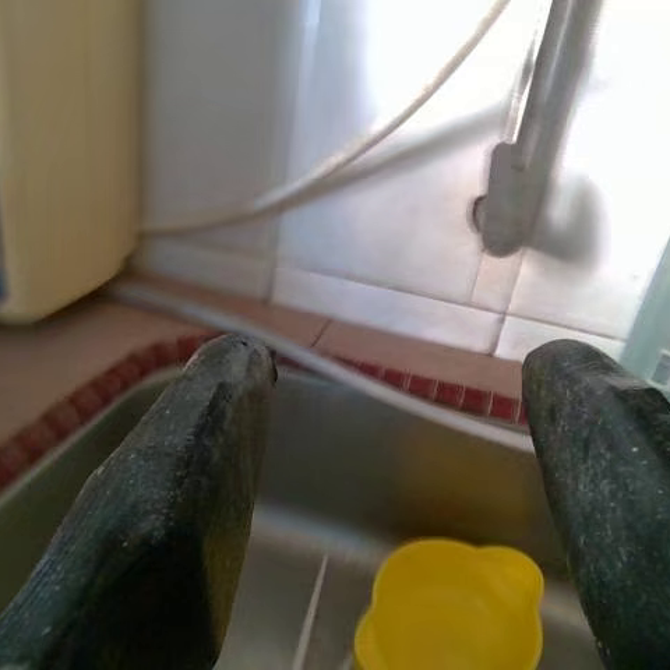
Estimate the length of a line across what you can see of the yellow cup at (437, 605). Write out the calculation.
True size ≈ 11.0 cm
Edges: (371, 605), (539, 605)
Apparent size = 539 − 371 = 168 px
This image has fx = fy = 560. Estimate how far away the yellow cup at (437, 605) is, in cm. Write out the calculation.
Distance = focal length × true size ÷ apparent size = 560 × 11.0 ÷ 168 = 36.7 cm
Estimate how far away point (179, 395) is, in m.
0.07
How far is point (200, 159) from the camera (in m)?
0.44
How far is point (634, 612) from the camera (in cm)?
6.1
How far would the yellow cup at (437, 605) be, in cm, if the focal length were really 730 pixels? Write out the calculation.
Distance = focal length × true size ÷ apparent size = 730 × 11.0 ÷ 168 = 47.8 cm
